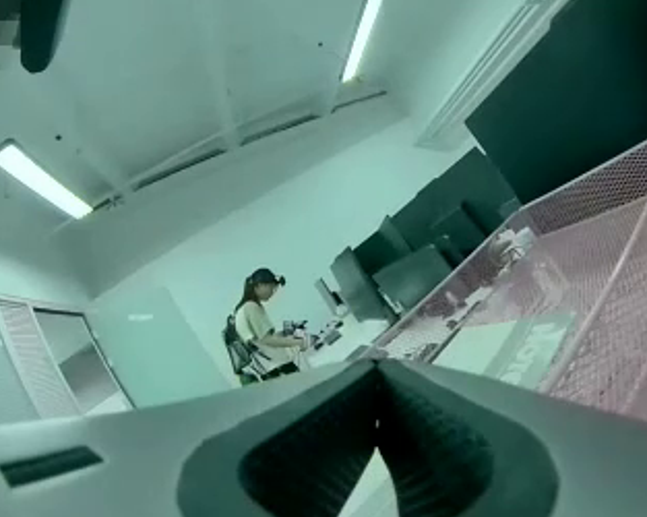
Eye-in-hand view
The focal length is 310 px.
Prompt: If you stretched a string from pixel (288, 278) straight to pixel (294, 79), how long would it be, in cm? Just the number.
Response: 224.5

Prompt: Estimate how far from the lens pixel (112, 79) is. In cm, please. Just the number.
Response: 208.9

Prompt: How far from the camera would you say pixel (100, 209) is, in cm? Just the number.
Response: 326.8

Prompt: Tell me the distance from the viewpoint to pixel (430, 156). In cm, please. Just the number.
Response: 381.0

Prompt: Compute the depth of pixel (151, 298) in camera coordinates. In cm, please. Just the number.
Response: 315.8

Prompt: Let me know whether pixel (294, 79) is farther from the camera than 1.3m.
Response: yes

